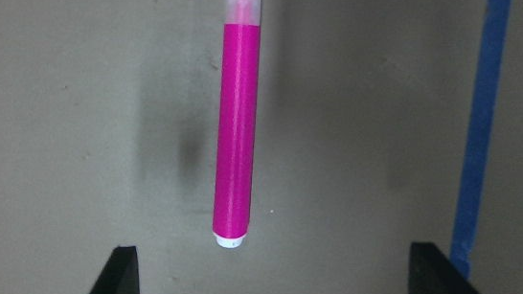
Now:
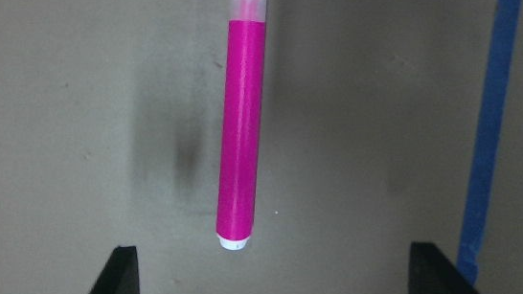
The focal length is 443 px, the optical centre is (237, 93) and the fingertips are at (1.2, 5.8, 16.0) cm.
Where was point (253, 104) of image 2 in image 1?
[248, 106]
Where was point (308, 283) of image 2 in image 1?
[304, 281]
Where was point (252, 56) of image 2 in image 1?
[246, 59]
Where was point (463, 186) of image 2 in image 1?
[455, 185]
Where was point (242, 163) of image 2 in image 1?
[238, 162]
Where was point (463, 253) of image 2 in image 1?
[455, 250]
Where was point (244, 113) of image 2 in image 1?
[239, 114]
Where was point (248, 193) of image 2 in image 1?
[244, 192]
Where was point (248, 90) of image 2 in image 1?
[243, 91]
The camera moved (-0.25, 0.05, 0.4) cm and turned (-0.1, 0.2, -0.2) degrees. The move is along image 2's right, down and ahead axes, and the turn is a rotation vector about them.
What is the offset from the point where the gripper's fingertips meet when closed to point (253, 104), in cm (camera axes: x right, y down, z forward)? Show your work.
Match in image 1: (248, 106)
Lens distortion: small
Without the rotation = (248, 106) rotated by (0.1, -0.2, 0.2) degrees = (246, 105)
Disparity in x = 246 - 253 = -7 px, too small to triangulate
Depth ≈ 17.9 cm
Right of the camera = (x - centre x) × depth / focal length = (253 - 237) × 17.9 / 443 = 0.6 cm
Down from the camera = (y - centre y) × depth / focal length = (104 - 93) × 17.9 / 443 = 0.4 cm
Offset = (right, down, depth) - fingertips = (0.6, 0.4, 17.9) - (1.2, 5.8, 16.0) = (-0.6, -5.4, 1.9) cm
Between the fingers? no
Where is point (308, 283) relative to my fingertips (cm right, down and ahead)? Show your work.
Match in image 1: (304, 281)
Lens distortion: small
Without the rotation = (304, 281) rotated by (0.1, -0.2, 0.2) degrees = (302, 280)
Disparity in x = 302 - 308 = -6 px, too small to triangulate
Depth ≈ 19.4 cm
Right of the camera = (x - centre x) × depth / focal length = (308 - 237) × 19.4 / 443 = 3.1 cm
Down from the camera = (y - centre y) × depth / focal length = (283 - 93) × 19.4 / 443 = 8.3 cm
Offset = (right, down, depth) - fingertips = (3.1, 8.3, 19.4) - (1.2, 5.8, 16.0) = (1.9, 2.5, 3.4) cm
Between the fingers? no
